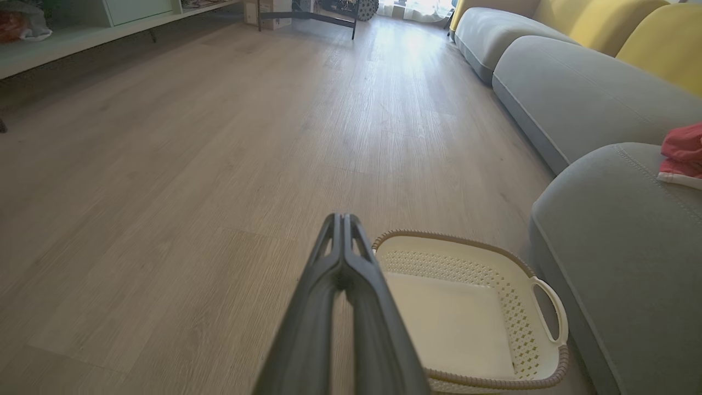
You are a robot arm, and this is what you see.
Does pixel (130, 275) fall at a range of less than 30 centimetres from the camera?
No
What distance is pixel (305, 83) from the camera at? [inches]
Approximately 53.3 inches
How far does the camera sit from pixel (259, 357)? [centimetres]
Approximately 44.3 centimetres
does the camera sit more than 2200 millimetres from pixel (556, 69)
No
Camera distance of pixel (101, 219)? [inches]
Approximately 23.8 inches
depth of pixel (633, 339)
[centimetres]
Approximately 36.9 centimetres
